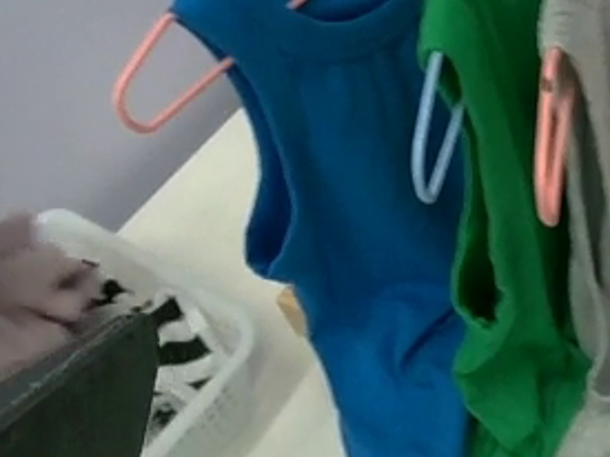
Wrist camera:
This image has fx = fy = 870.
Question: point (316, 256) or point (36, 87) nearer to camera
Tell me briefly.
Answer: Of point (316, 256) and point (36, 87), the camera is closer to point (316, 256).

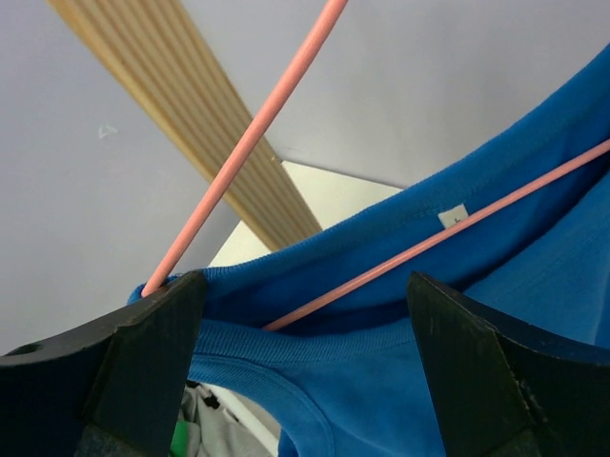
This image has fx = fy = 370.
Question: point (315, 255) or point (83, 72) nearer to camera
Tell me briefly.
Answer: Of point (315, 255) and point (83, 72), the camera is closer to point (315, 255).

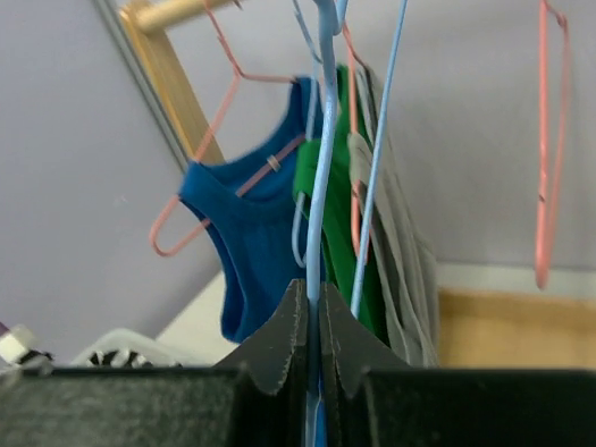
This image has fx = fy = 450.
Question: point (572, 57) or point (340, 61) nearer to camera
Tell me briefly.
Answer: Of point (572, 57) and point (340, 61), the camera is closer to point (572, 57).

